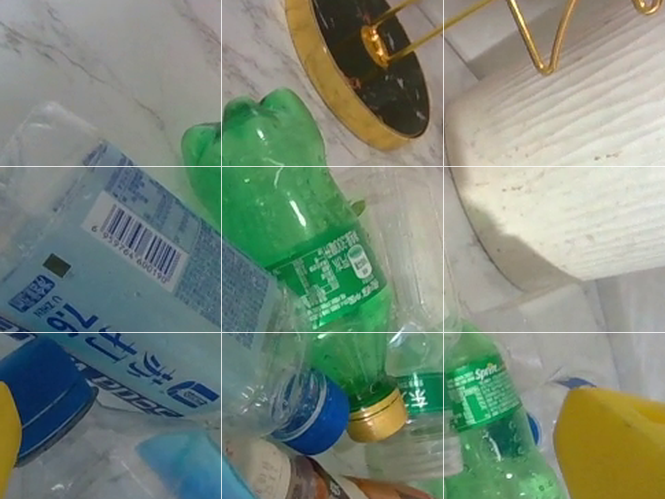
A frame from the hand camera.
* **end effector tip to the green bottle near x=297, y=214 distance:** 5 inches
